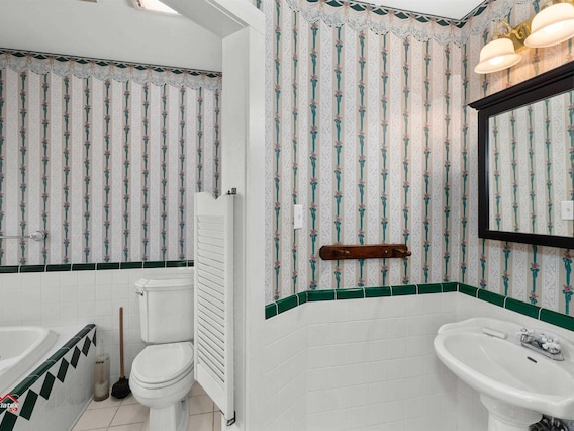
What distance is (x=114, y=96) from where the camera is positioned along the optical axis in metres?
2.49

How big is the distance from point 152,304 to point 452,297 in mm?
1962

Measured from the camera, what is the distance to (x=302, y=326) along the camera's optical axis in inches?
65.1

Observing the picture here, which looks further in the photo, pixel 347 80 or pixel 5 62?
pixel 5 62

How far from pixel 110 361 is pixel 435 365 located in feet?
7.55

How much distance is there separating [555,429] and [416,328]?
0.67 metres

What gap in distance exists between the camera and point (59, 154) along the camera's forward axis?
7.87 ft

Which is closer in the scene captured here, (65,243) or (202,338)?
(202,338)

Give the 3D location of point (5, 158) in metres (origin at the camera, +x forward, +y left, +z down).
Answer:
(2.33, 2.01, -0.41)

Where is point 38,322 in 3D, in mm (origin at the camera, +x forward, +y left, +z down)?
(2365, 1805, 776)

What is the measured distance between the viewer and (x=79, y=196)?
7.97ft

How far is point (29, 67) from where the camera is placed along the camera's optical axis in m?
2.36

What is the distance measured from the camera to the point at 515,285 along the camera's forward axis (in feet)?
5.28

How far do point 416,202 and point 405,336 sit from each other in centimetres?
75

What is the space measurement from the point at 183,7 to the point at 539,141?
1.61m

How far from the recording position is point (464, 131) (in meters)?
1.85

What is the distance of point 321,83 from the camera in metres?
1.67

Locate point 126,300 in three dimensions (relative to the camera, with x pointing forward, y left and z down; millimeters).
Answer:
(2484, 1225, 654)

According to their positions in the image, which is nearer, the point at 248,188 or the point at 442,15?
the point at 248,188

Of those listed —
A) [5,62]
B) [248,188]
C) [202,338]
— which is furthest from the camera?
[5,62]

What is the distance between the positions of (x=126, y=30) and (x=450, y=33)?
78.9 inches

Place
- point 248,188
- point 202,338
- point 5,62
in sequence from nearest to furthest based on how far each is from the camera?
1. point 248,188
2. point 202,338
3. point 5,62

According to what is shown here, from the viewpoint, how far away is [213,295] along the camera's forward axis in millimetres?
1493
